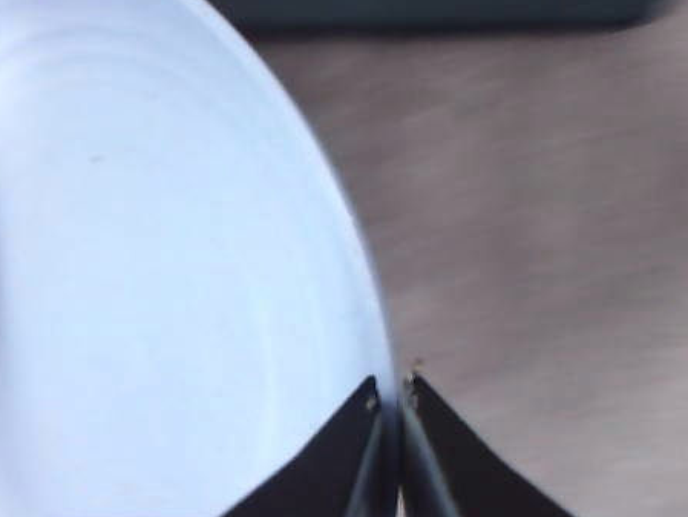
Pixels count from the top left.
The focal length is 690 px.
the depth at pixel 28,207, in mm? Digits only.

192

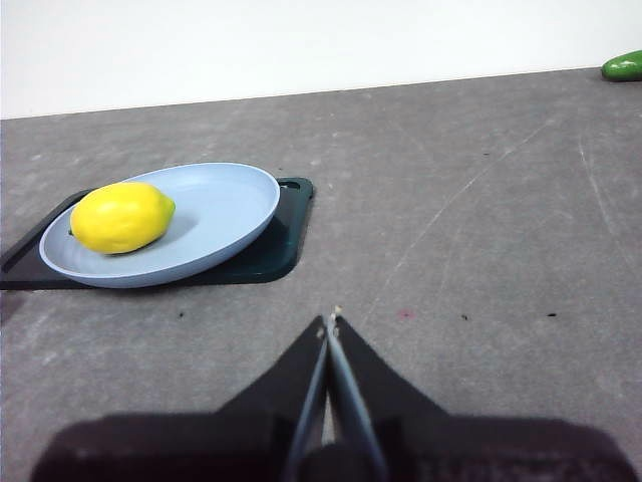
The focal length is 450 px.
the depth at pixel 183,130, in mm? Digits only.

674

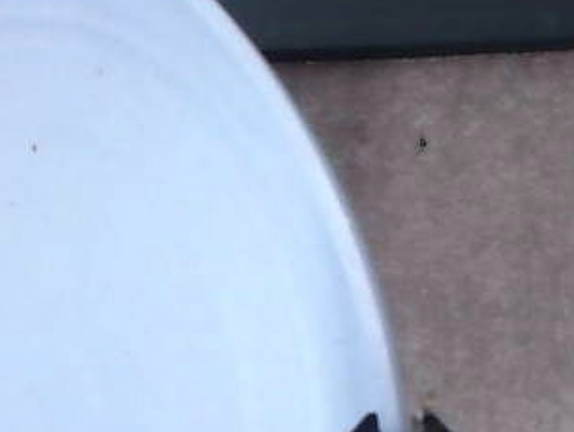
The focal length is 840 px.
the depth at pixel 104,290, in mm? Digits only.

183

